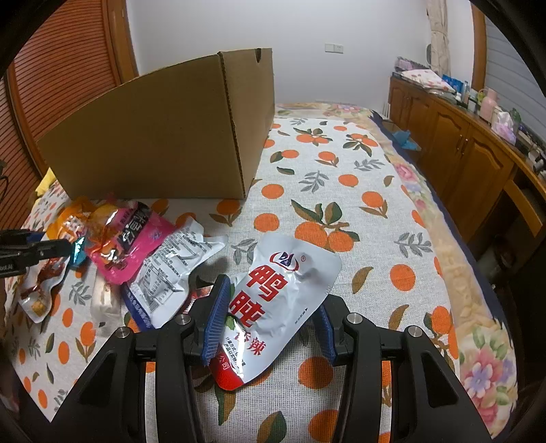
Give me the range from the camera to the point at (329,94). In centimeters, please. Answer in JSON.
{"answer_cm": 167}
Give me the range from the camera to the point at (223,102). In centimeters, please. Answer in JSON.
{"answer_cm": 11}
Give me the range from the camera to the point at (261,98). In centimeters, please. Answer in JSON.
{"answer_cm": 21}
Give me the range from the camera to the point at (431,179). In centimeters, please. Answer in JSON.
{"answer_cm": 114}
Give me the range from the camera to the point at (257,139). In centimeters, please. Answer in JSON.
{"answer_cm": 20}
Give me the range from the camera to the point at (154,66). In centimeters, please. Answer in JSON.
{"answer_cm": 141}
